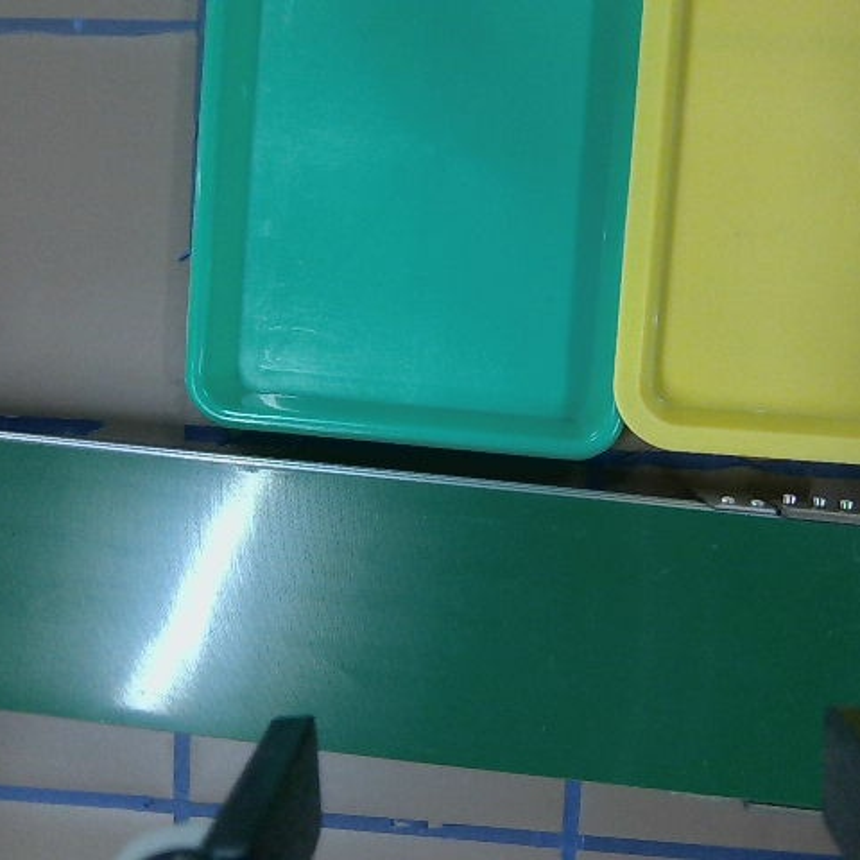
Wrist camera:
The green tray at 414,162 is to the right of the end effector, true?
no

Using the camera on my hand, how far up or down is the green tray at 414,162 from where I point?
up by 0.176 m

